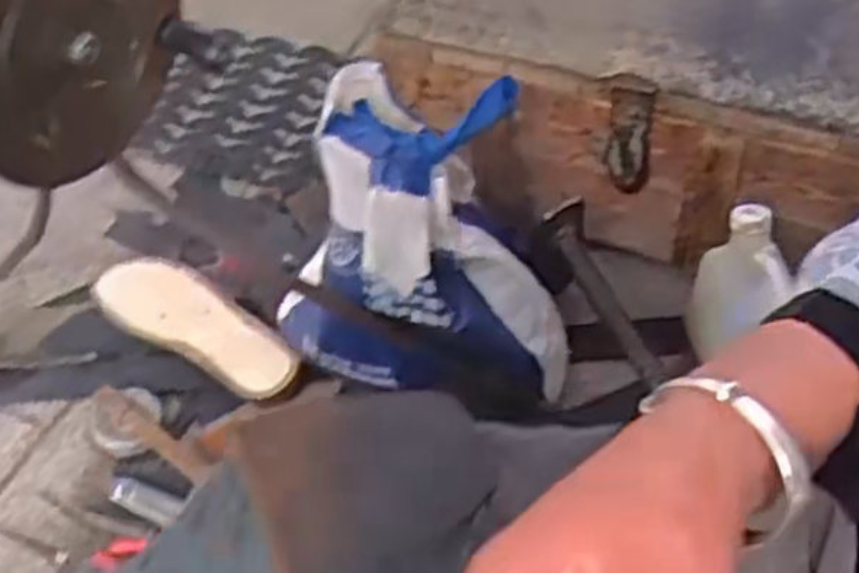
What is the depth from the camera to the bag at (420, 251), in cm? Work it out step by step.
Edges: (378, 63), (378, 387)
True span across the line of sight ~ 26.2 cm
Span in pixels = 387 - 63 = 324 px
Focal length ~ 1040 px
Distance = focal length * true span / span in pixels = 1040 * 26.2 / 324 = 84.1 cm
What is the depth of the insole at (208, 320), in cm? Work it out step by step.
Edges: (104, 271), (295, 380)
True span across the line of sight ~ 21.0 cm
Span in pixels = sqrt((295 - 104)**2 + (380 - 271)**2) = 220 px
Distance = focal length * true span / span in pixels = 1040 * 21.0 / 220 = 99.3 cm
